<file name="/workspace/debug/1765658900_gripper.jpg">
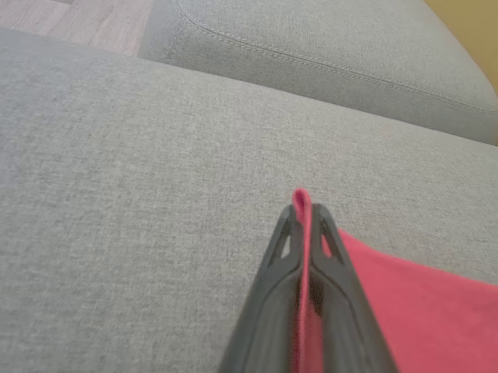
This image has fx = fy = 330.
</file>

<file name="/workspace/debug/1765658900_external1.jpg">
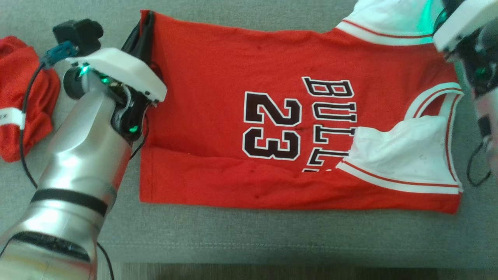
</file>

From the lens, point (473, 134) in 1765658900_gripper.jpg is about 474 mm away.
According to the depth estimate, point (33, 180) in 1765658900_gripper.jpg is 160 mm from the camera.
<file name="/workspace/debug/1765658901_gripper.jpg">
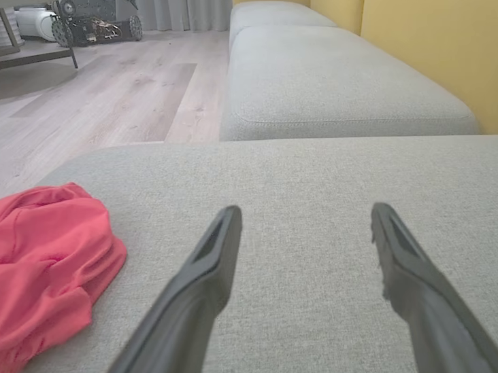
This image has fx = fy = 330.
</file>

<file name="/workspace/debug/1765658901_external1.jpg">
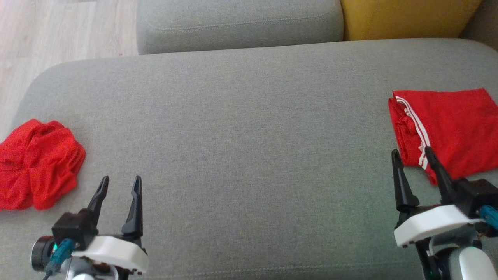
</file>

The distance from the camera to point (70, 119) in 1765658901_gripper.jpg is 1578 mm.
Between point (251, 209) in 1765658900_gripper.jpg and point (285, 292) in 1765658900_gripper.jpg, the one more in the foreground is point (285, 292) in 1765658900_gripper.jpg.
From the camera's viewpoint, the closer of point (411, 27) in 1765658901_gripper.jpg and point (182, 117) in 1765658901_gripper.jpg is point (411, 27) in 1765658901_gripper.jpg.
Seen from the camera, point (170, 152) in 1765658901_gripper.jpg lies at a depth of 480 mm.
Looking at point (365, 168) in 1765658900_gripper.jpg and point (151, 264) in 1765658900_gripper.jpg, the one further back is point (365, 168) in 1765658900_gripper.jpg.
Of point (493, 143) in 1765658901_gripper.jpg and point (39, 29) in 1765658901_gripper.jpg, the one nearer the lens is point (493, 143) in 1765658901_gripper.jpg.
